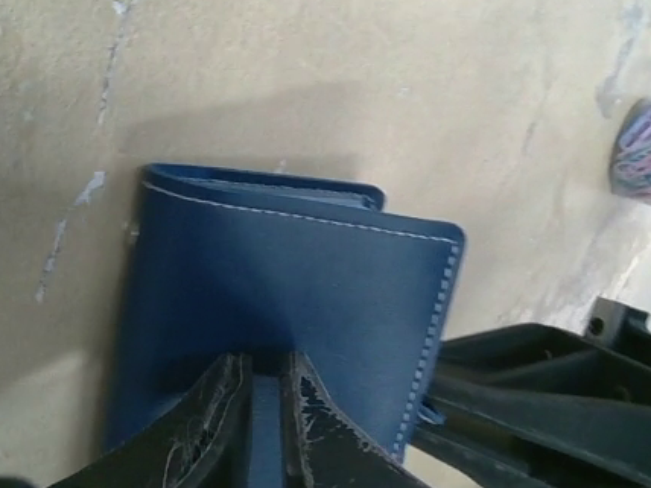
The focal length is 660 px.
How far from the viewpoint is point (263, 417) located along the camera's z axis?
15.0 cm

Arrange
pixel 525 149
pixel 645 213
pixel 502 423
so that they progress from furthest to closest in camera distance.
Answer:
pixel 645 213 > pixel 525 149 > pixel 502 423

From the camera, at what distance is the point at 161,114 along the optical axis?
0.469ft

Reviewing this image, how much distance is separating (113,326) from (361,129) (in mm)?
93

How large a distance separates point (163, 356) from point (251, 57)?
0.241ft

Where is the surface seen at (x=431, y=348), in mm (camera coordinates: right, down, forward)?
(25, 25, 158)

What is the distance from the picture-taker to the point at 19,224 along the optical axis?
0.126 metres

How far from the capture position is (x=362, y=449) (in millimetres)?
88

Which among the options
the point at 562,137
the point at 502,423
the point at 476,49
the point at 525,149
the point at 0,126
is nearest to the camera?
the point at 0,126

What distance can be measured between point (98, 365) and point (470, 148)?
0.161 m

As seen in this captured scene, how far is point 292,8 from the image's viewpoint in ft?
0.531

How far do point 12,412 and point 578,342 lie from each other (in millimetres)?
166

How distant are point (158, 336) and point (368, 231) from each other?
0.170ft

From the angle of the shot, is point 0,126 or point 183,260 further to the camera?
point 183,260

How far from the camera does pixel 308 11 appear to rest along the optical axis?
0.166m

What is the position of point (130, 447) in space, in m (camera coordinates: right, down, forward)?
(-0.027, 0.028, 0.088)

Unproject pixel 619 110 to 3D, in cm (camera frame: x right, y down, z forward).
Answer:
(15.9, -7.2, 36.0)

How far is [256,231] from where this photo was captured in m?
0.140

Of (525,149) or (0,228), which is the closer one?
(0,228)

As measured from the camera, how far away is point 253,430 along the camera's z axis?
0.491 feet

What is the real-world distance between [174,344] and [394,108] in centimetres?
10.6

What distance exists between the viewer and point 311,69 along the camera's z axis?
17.4 centimetres

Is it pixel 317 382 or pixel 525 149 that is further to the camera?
pixel 525 149
